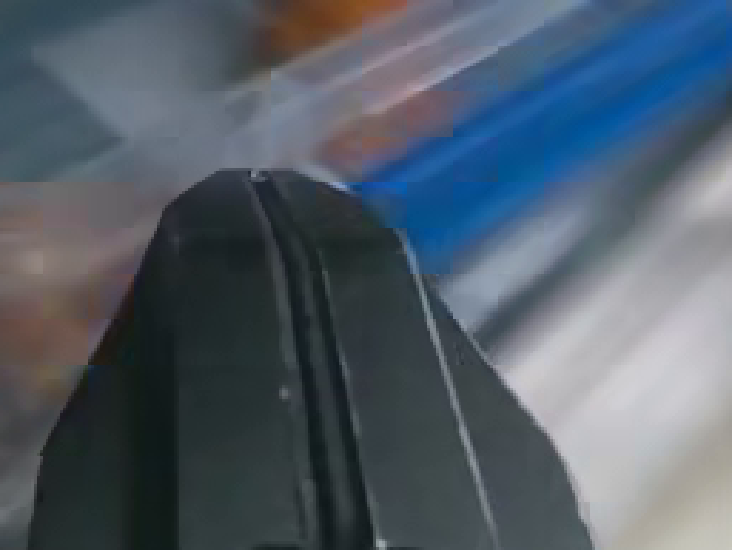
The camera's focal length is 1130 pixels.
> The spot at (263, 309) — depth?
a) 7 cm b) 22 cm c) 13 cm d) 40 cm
a
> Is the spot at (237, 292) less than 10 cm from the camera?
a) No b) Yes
b
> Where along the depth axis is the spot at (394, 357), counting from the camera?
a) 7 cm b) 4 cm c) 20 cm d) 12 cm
a
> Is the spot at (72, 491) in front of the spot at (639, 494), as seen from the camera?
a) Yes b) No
a
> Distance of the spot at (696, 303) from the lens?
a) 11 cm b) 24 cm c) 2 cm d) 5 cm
b
